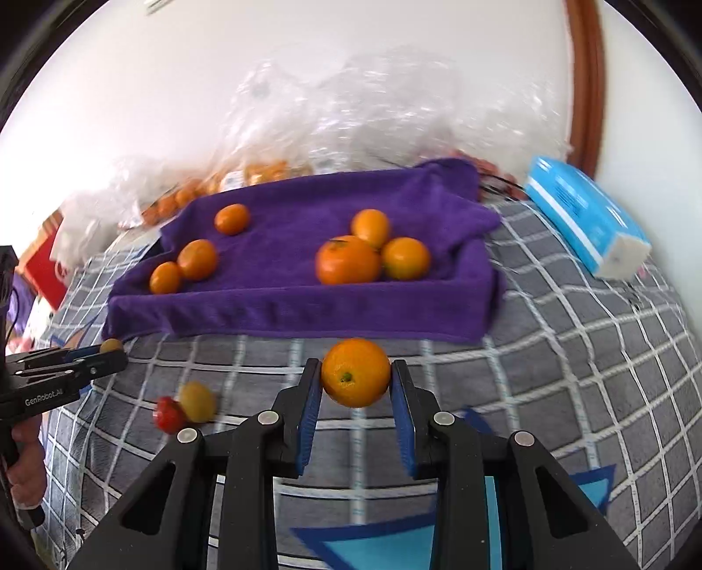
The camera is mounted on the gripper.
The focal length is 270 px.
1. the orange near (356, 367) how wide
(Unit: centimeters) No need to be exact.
about 3 centimeters
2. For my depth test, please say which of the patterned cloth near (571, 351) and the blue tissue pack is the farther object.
the blue tissue pack
